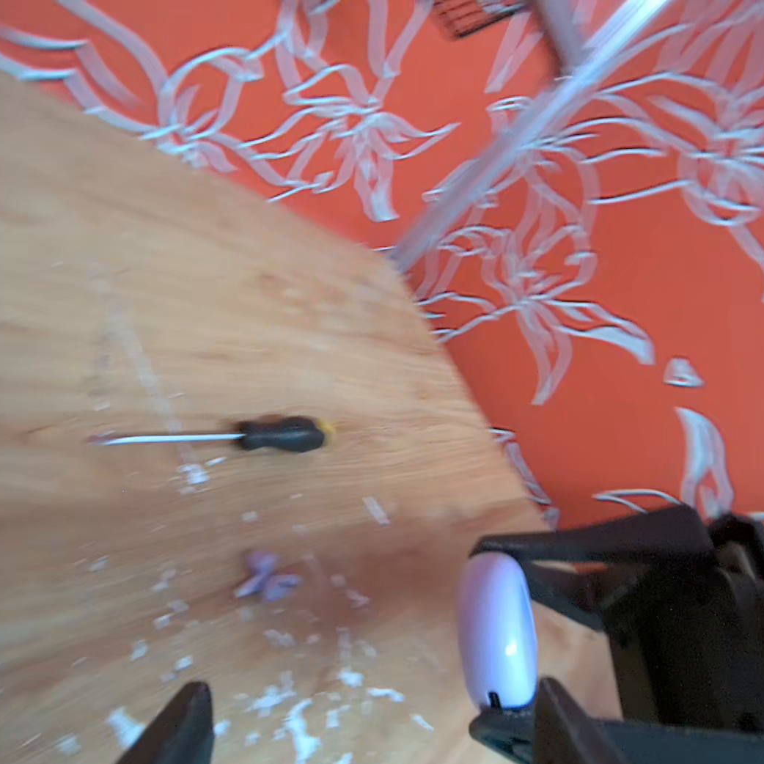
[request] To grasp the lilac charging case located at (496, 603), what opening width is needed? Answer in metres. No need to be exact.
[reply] Maybe 0.02 m.
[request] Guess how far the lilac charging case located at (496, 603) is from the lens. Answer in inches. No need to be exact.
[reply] It's 6 in away.
